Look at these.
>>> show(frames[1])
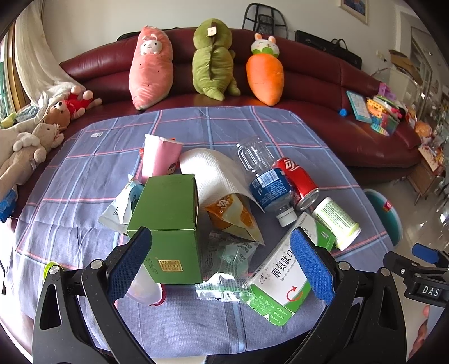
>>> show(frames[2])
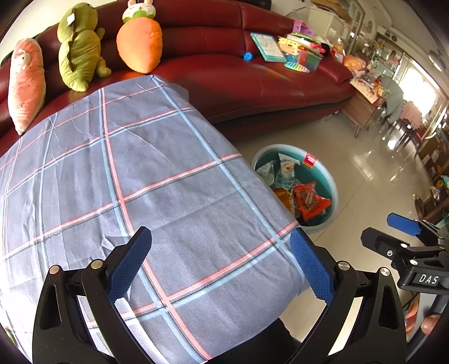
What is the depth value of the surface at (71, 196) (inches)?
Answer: About 8.0 in.
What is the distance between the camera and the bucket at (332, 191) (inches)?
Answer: About 14.3 in.
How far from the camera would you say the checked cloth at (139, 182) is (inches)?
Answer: About 9.4 in.
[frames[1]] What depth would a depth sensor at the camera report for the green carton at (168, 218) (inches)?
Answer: About 5.6 in.
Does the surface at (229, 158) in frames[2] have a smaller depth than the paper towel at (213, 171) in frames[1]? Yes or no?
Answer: No.
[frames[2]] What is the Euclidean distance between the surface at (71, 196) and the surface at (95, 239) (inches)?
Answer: About 3.7 in.
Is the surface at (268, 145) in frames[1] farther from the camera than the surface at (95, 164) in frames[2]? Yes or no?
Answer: Yes.
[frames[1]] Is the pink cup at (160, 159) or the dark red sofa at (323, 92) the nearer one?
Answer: The pink cup.
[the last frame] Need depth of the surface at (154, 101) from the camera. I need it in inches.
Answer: About 14.2 in.
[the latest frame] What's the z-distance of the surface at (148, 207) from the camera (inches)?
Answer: About 8.6 in.
